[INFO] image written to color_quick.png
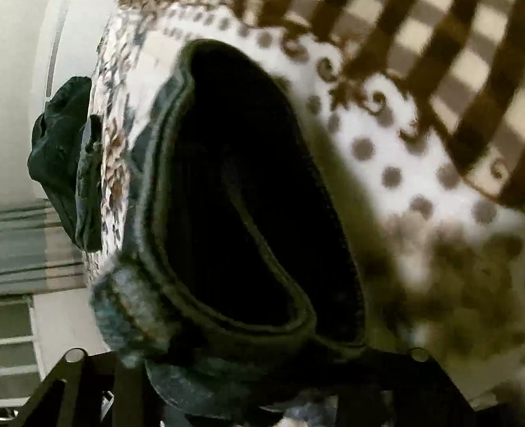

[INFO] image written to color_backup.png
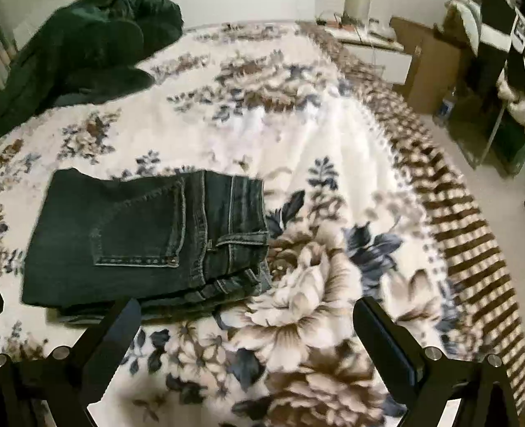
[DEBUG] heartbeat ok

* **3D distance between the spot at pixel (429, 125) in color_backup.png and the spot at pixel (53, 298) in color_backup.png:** 2208 mm.
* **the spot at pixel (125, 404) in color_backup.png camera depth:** 234 mm.
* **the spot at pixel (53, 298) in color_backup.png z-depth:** 213 mm.
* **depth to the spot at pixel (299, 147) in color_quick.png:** 103 mm.
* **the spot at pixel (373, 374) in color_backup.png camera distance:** 255 mm.
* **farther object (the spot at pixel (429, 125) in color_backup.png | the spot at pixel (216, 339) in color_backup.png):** The spot at pixel (429, 125) in color_backup.png.
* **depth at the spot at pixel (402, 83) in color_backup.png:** 1356 mm.
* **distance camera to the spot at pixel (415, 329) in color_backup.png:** 286 mm.
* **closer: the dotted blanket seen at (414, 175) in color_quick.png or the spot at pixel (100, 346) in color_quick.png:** The dotted blanket seen at (414, 175) in color_quick.png.
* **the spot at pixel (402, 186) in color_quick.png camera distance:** 82 mm.
